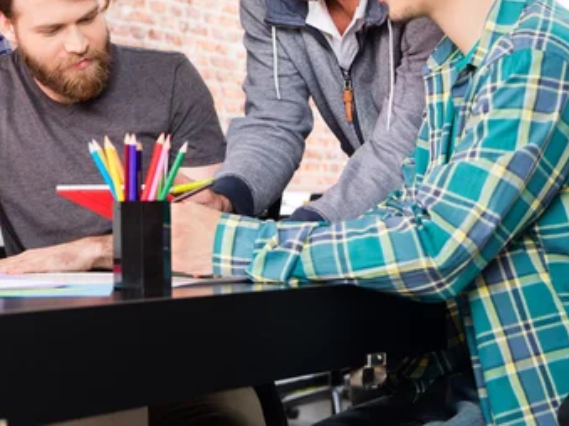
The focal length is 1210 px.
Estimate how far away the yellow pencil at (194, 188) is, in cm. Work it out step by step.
Opposite edges: (169, 194), (213, 182)
Actual size across the line of sight ≈ 5.8 cm
Apparent size = √((213 - 169)² + (194 - 182)²) = 46 px
Distance = focal length × actual size / apparent size = 1210 × 5.8 / 46 = 152.6 cm
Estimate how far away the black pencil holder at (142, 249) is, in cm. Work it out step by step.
Opposite edges: (143, 201), (144, 297)
Actual size across the line of sight ≈ 10.4 cm
Apparent size = √((144 - 143)² + (297 - 201)²) = 96 px
Distance = focal length × actual size / apparent size = 1210 × 10.4 / 96 = 131.1 cm
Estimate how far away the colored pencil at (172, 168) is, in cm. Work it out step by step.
Opposite edges: (184, 142), (161, 200)
Actual size across the line of sight ≈ 7.0 cm
Apparent size = √((184 - 161)² + (200 - 142)²) = 62 px
Distance = focal length × actual size / apparent size = 1210 × 7.0 / 62 = 136.6 cm
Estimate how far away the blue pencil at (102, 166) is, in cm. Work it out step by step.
Opposite edges: (90, 141), (119, 199)
Actual size across the line of sight ≈ 7.3 cm
Apparent size = √((119 - 90)² + (199 - 141)²) = 65 px
Distance = focal length × actual size / apparent size = 1210 × 7.3 / 65 = 135.9 cm
